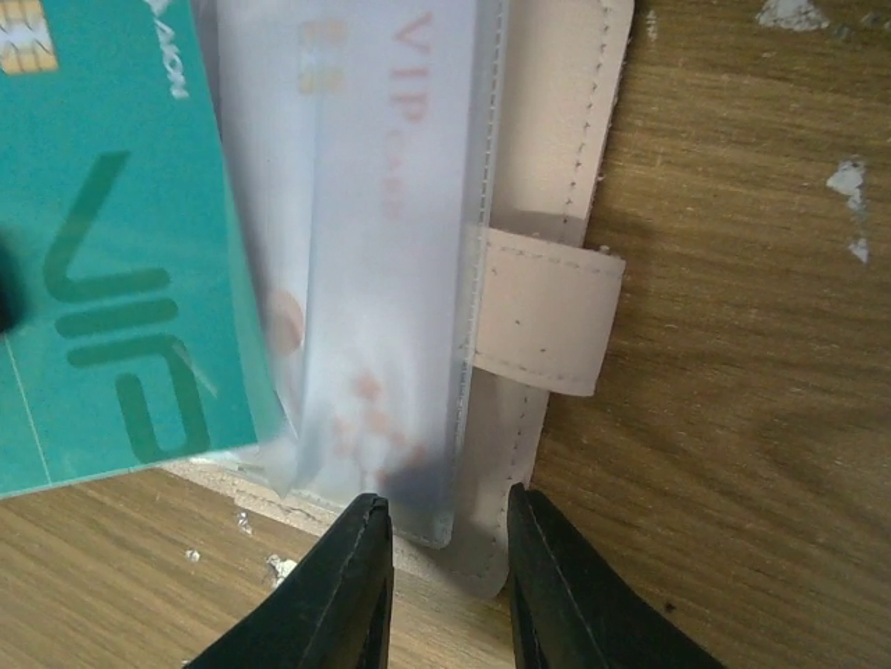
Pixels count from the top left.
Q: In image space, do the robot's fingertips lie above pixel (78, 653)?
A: yes
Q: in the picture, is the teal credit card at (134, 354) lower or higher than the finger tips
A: higher
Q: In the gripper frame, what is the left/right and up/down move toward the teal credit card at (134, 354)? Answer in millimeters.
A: left by 56, up by 27
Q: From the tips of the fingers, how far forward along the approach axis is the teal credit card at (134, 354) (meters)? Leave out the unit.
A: 0.013
